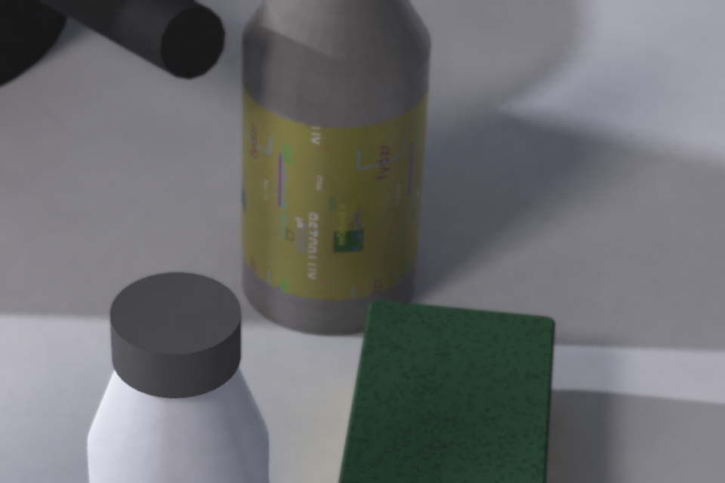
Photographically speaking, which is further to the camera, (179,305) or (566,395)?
(566,395)

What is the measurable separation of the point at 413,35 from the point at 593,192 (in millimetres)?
140

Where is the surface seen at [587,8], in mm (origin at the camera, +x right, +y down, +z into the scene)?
(91, -94, 849)

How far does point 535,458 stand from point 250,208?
5.35 inches

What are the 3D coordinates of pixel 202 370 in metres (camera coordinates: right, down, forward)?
(-0.036, 0.029, 0.472)

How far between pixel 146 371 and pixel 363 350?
0.515 ft

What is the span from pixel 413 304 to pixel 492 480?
0.079 metres

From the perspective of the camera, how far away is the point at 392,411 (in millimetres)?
599

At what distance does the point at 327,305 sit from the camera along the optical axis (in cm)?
67.0

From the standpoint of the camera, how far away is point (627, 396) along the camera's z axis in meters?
0.659

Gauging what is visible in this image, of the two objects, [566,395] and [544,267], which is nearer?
[566,395]

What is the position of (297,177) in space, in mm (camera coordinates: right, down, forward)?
(-20, -20, 642)

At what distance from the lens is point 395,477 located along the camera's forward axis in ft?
1.895

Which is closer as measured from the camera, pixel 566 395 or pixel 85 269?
pixel 566 395

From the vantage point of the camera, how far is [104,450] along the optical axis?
491 mm

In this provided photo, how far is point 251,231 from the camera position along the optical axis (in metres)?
0.670

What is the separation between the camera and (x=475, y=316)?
0.635 metres

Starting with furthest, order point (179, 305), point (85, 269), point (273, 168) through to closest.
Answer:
1. point (85, 269)
2. point (273, 168)
3. point (179, 305)

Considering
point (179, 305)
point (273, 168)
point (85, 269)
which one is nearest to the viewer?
point (179, 305)

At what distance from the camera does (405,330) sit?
62.8 cm

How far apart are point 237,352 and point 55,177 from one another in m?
0.277

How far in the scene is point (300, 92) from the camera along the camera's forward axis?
62.3 centimetres

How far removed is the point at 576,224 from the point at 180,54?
0.621ft
